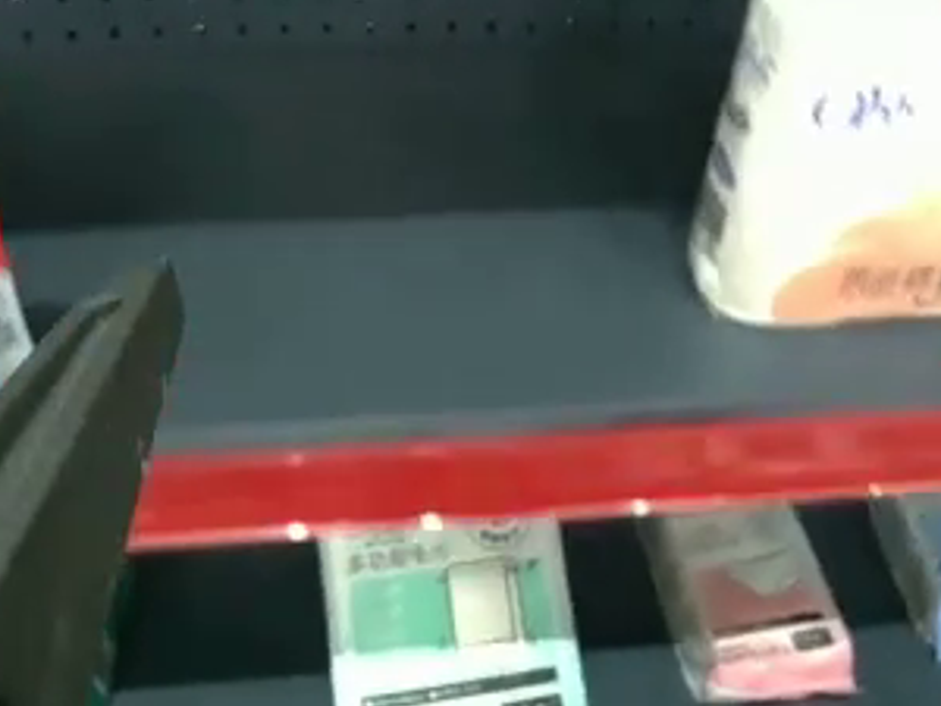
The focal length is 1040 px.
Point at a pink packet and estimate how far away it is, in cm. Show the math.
Position in the image: (751, 613)
Endpoints: (673, 629), (823, 584)
Apparent size = √((823 − 673)² + (629 − 584)²) = 157 px
Actual size ≈ 12.2 cm
Depth = focal length × actual size ÷ apparent size = 1040 × 12.2 ÷ 157 = 80.8 cm
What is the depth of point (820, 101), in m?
0.386
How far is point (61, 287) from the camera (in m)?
0.489
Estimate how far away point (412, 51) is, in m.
0.636
